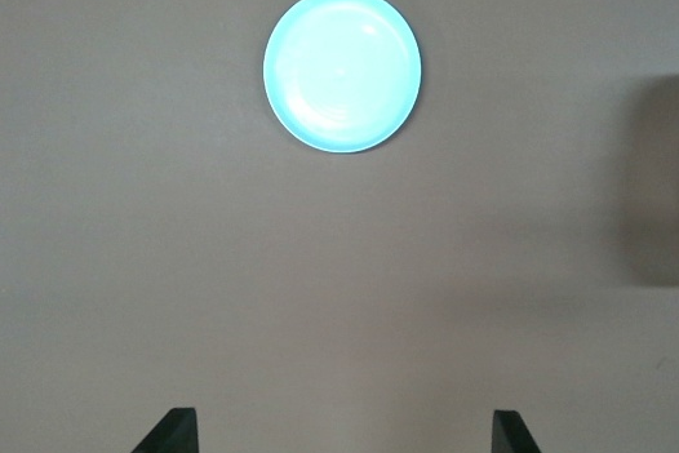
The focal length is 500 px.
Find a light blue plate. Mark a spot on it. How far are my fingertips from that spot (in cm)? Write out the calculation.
Where the fingertips would meet: pixel (344, 438), depth ~ 16.4 cm
Light blue plate: pixel (341, 66), depth ~ 59.6 cm
Forward = object depth - fingertip depth = 59.6 - 16.4 = 43.2 cm
Right of the fingertips ~ -3.1 cm
Down from the fingertips ~ -28.1 cm
Straight-line distance = sqrt(forward**2 + right**2 + down**2) = sqrt(43.2**2 + (-3.1)**2 + (-28.1)**2) = 51.6 cm
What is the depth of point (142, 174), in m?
0.64
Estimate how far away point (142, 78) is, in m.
0.62
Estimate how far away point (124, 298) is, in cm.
67.0
